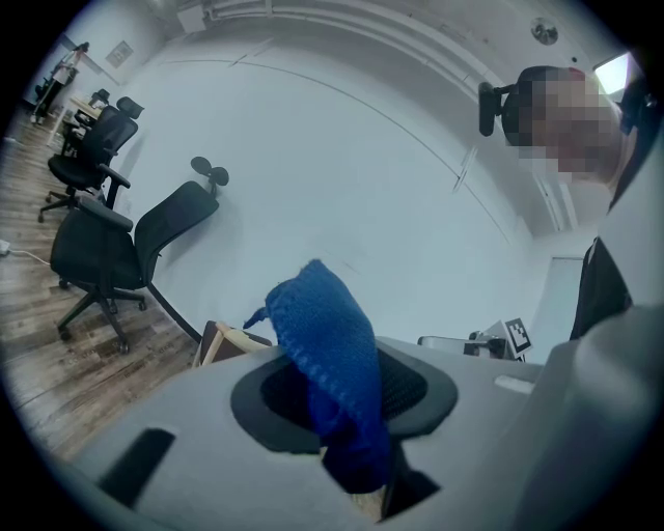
From the viewpoint of this photo, the point at (x=292, y=266) is 884 mm away.
Checking the point at (x=324, y=134) against the cloth near (x=324, y=348), the one with less depth is the cloth near (x=324, y=348).
Between the point at (x=292, y=266) and the cloth near (x=324, y=348), the distance is 853 mm.
The point at (x=332, y=232) lies at roughly 895 mm from the camera.
